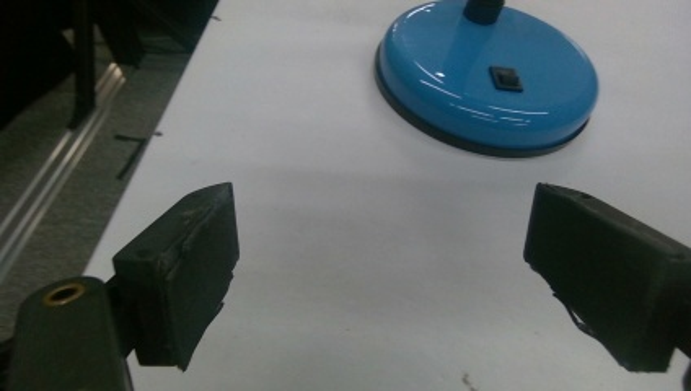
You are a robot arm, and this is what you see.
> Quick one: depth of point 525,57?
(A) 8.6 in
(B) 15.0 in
(A) 8.6 in
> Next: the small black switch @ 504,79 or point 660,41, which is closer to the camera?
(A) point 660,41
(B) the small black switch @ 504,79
(B) the small black switch @ 504,79
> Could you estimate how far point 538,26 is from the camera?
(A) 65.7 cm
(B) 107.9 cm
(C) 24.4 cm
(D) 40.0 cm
(C) 24.4 cm
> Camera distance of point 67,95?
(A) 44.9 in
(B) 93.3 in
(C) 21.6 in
(A) 44.9 in
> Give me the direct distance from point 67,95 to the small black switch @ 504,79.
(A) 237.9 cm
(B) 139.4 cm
(B) 139.4 cm
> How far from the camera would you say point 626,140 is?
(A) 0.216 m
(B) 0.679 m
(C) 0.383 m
(A) 0.216 m
